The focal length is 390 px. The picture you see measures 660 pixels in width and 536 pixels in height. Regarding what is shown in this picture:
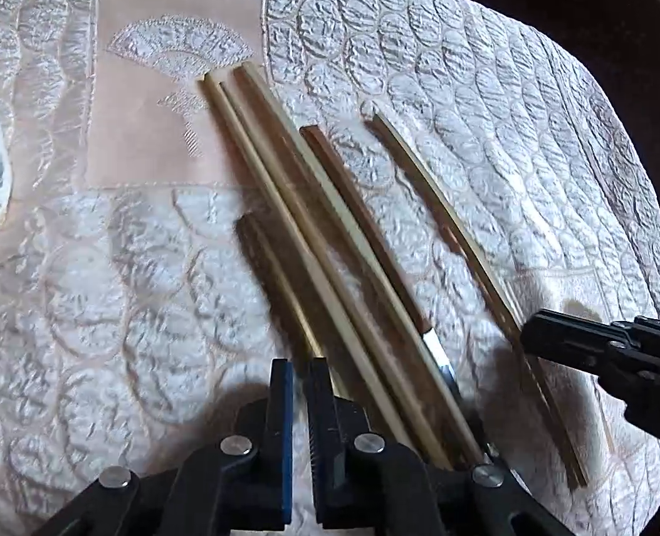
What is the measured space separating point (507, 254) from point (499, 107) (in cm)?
13.6

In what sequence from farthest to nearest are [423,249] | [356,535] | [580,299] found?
[580,299], [423,249], [356,535]

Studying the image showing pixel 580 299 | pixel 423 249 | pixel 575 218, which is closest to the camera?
pixel 423 249

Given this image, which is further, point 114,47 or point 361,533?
point 114,47

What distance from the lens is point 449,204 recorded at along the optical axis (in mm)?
203

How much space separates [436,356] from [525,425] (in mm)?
64

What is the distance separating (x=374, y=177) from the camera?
0.630 feet

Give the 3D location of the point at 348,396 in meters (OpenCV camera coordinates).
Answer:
(0.007, 0.048, 0.140)

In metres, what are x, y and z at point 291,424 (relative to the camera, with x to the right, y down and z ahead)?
(-0.009, 0.040, 0.093)

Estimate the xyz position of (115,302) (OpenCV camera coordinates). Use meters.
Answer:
(-0.077, 0.013, 0.124)

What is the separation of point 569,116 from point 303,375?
342 millimetres

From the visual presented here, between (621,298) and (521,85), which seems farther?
(521,85)

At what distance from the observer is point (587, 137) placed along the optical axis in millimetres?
297

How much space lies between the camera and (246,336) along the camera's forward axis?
0.450 ft

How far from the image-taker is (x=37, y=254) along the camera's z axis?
4.67 inches

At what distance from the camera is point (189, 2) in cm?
17.0

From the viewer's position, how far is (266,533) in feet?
0.355

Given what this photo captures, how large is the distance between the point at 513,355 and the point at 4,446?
0.221m

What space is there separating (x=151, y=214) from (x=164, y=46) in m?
0.105

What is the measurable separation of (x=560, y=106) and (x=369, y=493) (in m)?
0.365

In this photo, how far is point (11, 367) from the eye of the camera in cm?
9.8

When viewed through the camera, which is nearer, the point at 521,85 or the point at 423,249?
the point at 423,249

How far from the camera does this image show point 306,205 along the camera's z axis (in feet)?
0.549
